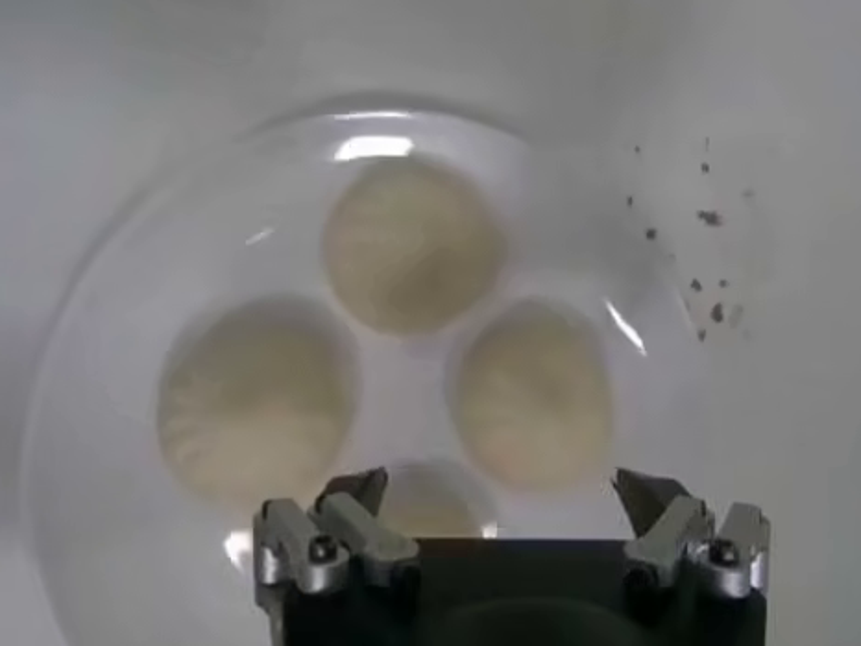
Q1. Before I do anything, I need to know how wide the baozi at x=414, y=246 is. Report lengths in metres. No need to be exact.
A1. 0.09 m.

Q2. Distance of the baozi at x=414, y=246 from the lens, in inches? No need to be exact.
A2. 12 in.

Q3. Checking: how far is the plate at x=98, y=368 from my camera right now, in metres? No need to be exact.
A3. 0.27 m.

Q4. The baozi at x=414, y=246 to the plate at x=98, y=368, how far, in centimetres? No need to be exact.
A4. 15 cm.

